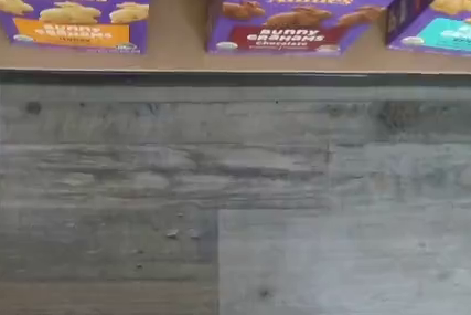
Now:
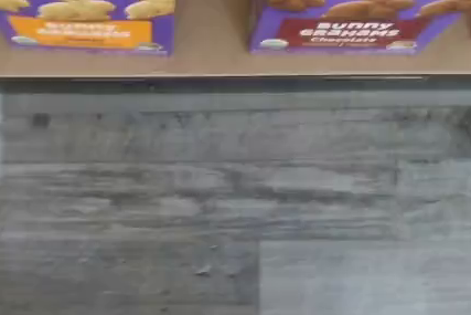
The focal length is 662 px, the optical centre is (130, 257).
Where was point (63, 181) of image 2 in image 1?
[53, 159]
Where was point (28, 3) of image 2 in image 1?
[32, 8]
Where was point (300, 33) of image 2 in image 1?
[247, 38]
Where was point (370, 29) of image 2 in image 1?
[301, 35]
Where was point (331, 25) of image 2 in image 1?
[271, 32]
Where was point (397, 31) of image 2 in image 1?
[323, 37]
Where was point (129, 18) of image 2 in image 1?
[112, 22]
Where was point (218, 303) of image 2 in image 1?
[184, 261]
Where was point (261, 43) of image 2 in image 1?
[217, 45]
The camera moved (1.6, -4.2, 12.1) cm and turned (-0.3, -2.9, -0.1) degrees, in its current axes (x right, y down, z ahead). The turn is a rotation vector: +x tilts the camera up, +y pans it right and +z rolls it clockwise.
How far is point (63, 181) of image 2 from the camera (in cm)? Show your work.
Same point in image 1: (53, 159)
Lens distortion: small
Corrected for the turn = (53, 159) rotated by (0.3, 2.9, 0.1) degrees = (87, 156)
Disparity in y = 156 - 181 = -25 px
Pixels from centre = 156 - 257 = -101 px
Depth = (focal length · move down - pixels from centre · move ahead) / disparity = (662 · (-4.2) - (-101) · 12.1) / (-25) = (-2780.4 - (-1222.1)) / (-25) = -1558.3 / (-25) = 62.3 cm
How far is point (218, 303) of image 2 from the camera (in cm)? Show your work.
Same point in image 1: (184, 261)
Lens distortion: small
Corrected for the turn = (184, 261) rotated by (0.3, 2.9, 0.1) degrees = (218, 258)
Disparity in y = 258 - 303 = -45 px
Pixels from centre = 258 - 257 = 1 px
Depth = (focal length · move down - pixels from centre · move ahead) / disparity = (662 · (-4.2) - 1 · 12.1) / (-45) = (-2780.4 - 12.1) / (-45) = -2792.5 / (-45) = 62.1 cm
